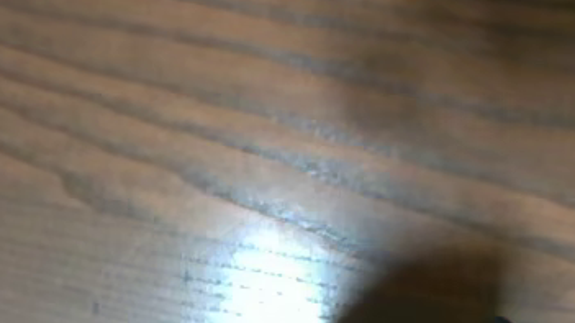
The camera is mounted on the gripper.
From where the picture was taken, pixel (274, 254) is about 17 centimetres away.
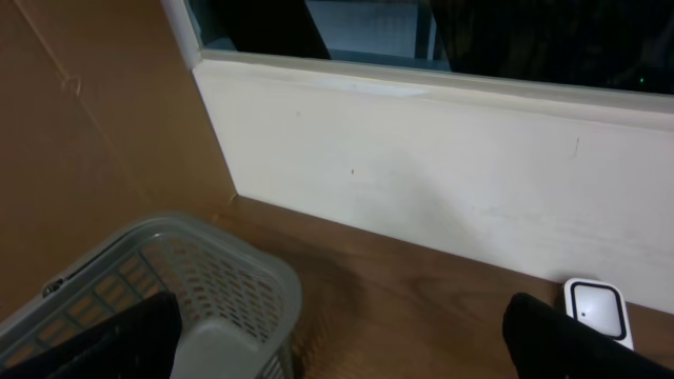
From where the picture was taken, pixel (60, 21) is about 47 centimetres away.
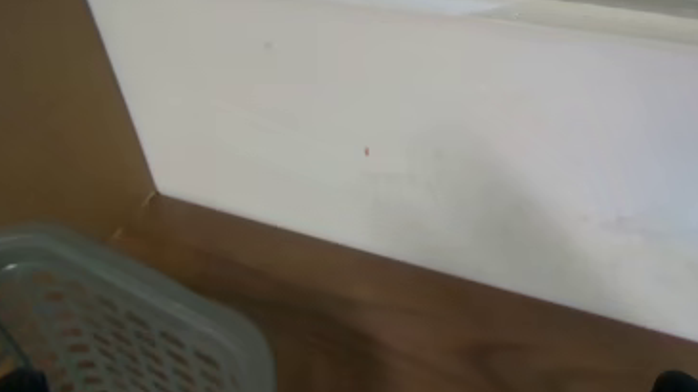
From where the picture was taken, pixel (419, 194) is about 72 centimetres away.
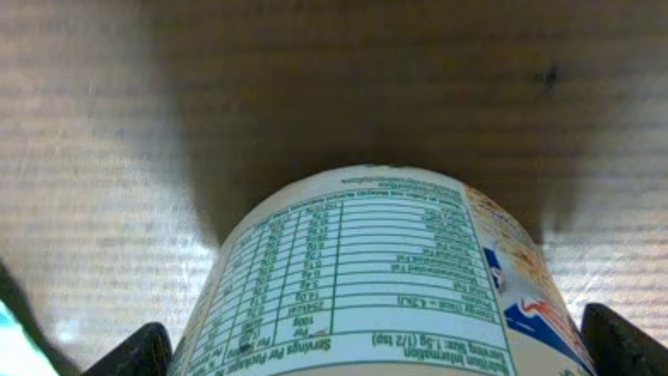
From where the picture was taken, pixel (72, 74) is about 10 centimetres away.
